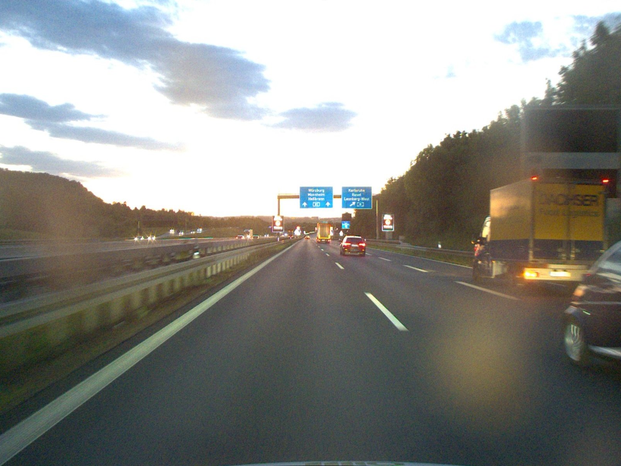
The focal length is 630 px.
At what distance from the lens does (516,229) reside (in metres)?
17.5

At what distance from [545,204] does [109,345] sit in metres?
11.2

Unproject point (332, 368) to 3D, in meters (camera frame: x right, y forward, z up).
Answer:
(0.24, 7.09, -1.46)

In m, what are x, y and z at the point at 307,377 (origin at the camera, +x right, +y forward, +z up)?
(-0.03, 6.71, -1.47)

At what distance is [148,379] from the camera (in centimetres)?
642

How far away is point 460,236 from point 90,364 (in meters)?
56.6

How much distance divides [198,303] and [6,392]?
7580 mm

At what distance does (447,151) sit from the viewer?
78263mm

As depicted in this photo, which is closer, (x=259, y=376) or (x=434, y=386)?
(x=434, y=386)

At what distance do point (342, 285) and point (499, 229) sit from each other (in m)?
5.07

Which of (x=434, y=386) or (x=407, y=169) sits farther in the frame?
(x=407, y=169)

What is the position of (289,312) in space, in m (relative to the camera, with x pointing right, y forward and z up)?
(-0.41, 12.17, -1.47)

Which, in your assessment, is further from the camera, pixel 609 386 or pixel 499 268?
pixel 499 268

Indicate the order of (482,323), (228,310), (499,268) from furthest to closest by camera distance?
(499,268), (228,310), (482,323)

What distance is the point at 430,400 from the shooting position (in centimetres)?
577

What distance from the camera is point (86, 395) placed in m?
5.84

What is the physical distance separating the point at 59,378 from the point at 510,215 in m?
14.3

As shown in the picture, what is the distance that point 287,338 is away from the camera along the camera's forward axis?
905 centimetres

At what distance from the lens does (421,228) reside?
79403 millimetres

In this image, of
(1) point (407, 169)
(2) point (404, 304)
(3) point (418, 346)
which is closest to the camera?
(3) point (418, 346)

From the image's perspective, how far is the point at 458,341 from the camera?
8977mm

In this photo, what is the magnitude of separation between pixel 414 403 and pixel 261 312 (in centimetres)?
661

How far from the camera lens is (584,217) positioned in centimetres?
1397
